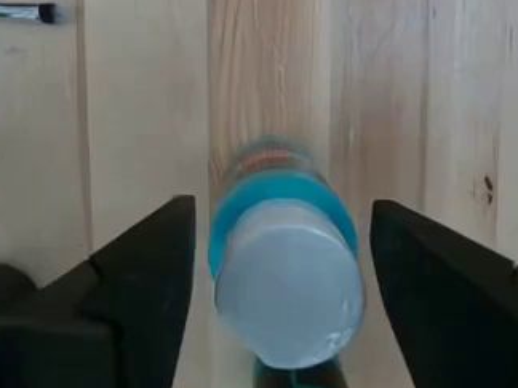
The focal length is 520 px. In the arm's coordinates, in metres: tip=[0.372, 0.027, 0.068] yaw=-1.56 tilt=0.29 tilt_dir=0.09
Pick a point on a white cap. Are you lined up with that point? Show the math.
White cap: at (283, 269)
Going straight down, the gripper lands at: (286, 218)
Offset right in the image ~ -0.002 m
Offset up in the image ~ -0.005 m
Image right, in the arm's axes = (cos(yaw), sin(yaw)) = (cos(-1.56), sin(-1.56)) = (0.011, -1.000)
Image up, in the arm's axes = (-sin(yaw), cos(yaw)) = (1.000, 0.011)
Move = offset right * image right + offset up * image up = -0.002 * (0.011, -1.000) + (-0.005) * (1.000, 0.011) = (-0.005, 0.002) m
Target = tip + move = (0.372, 0.027) + (-0.005, 0.002) = (0.367, 0.029) m
Distance to move = sqrt((-0.005)**2 + 0.002**2) = 0.005 m
Lined up (within 0.02 m)? 0.005 < 0.02, so yes
